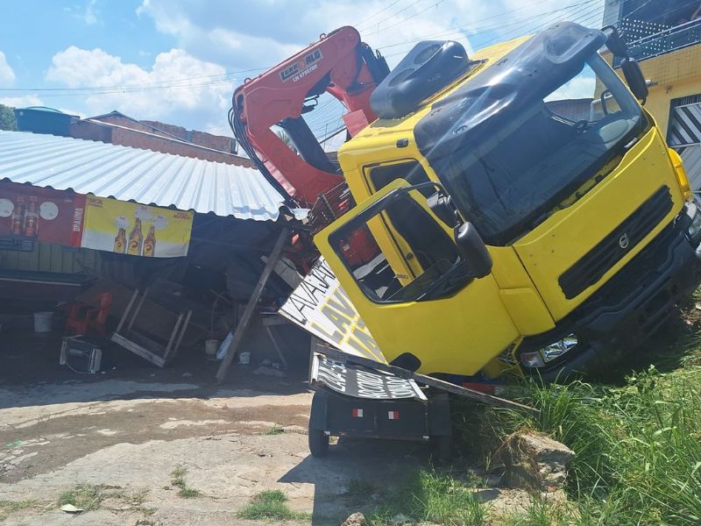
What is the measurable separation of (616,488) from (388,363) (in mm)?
1753

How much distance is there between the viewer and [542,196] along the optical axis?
4.10 m

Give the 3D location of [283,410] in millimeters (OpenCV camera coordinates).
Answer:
(-813, 1791, 6867)

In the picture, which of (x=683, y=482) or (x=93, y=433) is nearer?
(x=683, y=482)

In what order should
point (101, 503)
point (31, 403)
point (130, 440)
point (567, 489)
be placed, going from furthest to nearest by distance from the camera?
point (31, 403) > point (130, 440) > point (101, 503) > point (567, 489)

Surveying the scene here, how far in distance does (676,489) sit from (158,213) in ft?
24.4

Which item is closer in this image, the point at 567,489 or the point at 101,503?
the point at 567,489

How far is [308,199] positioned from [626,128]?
4.48 metres

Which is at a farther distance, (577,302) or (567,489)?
(577,302)

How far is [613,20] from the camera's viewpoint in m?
12.7

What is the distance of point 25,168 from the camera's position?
8.77 metres

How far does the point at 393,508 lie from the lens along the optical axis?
3.71m

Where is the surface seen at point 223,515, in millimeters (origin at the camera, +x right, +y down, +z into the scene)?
(-856, 1710, 3828)

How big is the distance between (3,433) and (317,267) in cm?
403

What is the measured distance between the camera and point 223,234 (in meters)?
9.90

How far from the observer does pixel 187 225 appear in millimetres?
8609

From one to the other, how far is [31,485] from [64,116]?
15.6 metres

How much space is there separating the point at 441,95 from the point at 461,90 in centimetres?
56

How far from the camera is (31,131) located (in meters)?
16.9

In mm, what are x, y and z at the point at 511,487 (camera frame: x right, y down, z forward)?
(1062, 1484, 3738)

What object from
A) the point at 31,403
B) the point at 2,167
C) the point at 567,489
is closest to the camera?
the point at 567,489

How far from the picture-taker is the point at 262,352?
9367 mm

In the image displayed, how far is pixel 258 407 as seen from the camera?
7012 mm
